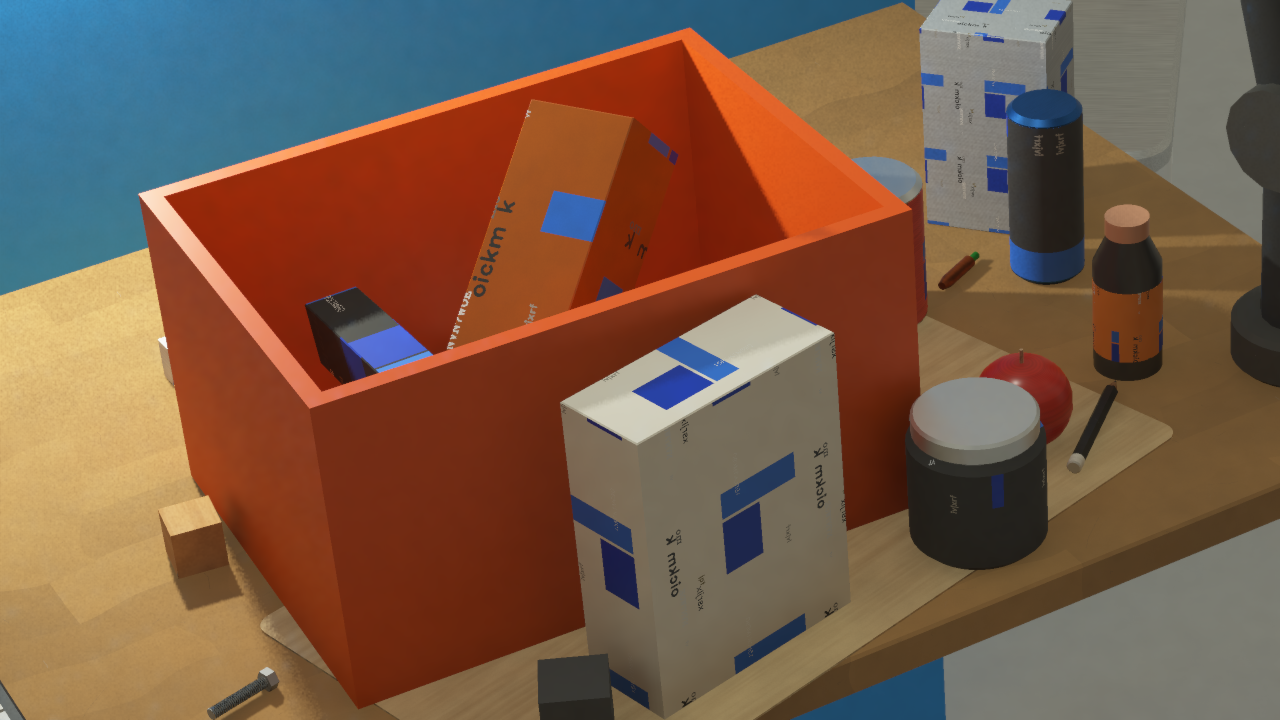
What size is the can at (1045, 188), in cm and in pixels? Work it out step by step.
Real size ≈ 14.1 cm
Edges: (1044, 89), (1047, 284)
Apparent size = √((1047 − 1044)² + (284 − 89)²) = 195 px
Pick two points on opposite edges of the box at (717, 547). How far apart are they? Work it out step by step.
Real size ≈ 21.5 cm
Edges: (692, 329), (732, 676)
Apparent size = √((732 − 692)² + (676 − 329)²) = 349 px
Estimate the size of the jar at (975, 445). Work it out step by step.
Real size ≈ 12.1 cm
Edges: (974, 377), (978, 569)
Apparent size = √((978 − 974)² + (569 − 377)²) = 192 px
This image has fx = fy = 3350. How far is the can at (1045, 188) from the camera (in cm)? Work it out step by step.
Depth = focal length × real size ÷ apparent size = 3350 × 14.1 ÷ 195 = 242.2 cm
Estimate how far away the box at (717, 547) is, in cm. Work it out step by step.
Depth = focal length × real size ÷ apparent size = 3350 × 21.5 ÷ 349 = 206.4 cm
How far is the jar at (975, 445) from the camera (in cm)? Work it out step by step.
Depth = focal length × real size ÷ apparent size = 3350 × 12.1 ÷ 192 = 211.1 cm
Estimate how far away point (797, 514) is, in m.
2.02
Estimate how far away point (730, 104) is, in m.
2.24
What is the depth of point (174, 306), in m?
2.16
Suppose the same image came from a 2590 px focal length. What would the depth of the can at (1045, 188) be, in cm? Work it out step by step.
Depth = focal length × real size ÷ apparent size = 2590 × 14.1 ÷ 195 = 187.3 cm
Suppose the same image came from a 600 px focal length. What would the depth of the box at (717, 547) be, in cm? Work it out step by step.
Depth = focal length × real size ÷ apparent size = 600 × 21.5 ÷ 349 = 37.0 cm
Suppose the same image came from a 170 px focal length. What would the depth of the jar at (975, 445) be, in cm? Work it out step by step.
Depth = focal length × real size ÷ apparent size = 170 × 12.1 ÷ 192 = 10.7 cm
